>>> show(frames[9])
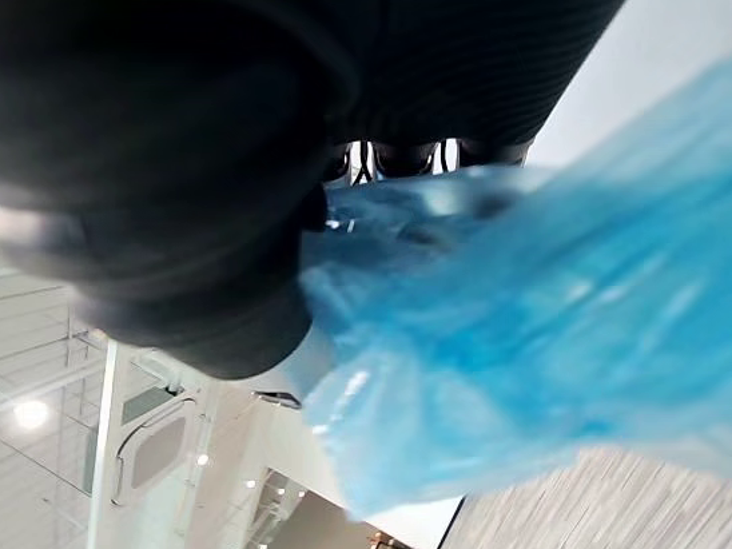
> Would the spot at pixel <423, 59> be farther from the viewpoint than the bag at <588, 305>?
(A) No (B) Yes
A
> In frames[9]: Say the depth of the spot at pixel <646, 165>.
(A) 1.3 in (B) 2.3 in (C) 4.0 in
C
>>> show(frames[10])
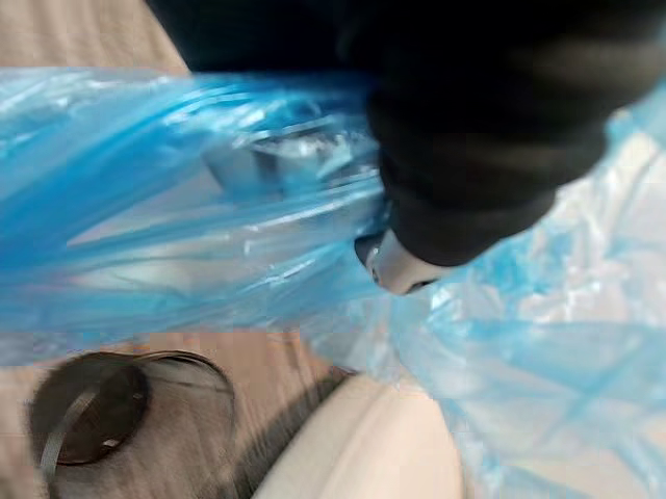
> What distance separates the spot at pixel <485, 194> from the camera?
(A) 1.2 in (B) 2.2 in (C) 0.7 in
B
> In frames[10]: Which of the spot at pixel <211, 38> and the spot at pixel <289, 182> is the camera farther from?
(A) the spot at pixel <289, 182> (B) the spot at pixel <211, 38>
A
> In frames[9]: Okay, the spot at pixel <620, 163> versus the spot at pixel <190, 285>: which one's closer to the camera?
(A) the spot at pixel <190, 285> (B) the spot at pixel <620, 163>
A
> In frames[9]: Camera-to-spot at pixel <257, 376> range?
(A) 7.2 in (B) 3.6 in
B
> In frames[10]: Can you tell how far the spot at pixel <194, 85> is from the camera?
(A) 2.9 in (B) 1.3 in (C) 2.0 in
A
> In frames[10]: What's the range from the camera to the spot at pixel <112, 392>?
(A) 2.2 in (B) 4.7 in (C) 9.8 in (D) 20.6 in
D
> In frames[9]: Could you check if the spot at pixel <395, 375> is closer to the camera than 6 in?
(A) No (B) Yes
B
